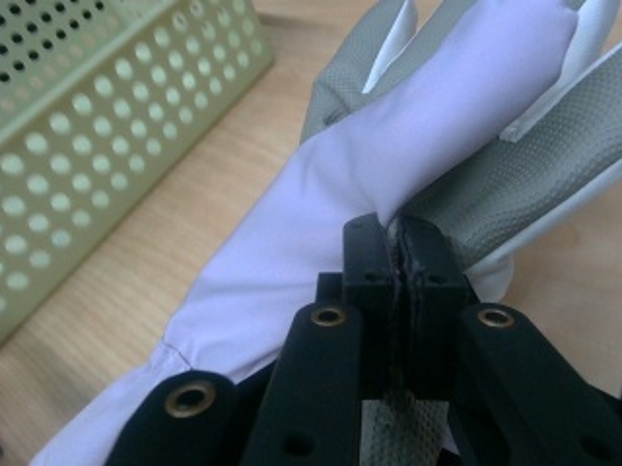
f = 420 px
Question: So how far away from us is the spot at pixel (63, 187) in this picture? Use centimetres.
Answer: The camera is 23.8 centimetres from the spot at pixel (63, 187).

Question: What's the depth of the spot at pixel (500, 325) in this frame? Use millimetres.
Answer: The depth is 66 millimetres.

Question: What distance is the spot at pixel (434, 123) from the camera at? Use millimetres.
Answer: It's about 82 millimetres away.

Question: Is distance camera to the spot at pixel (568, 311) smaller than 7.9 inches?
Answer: yes

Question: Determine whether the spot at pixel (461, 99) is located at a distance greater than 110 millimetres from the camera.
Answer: no

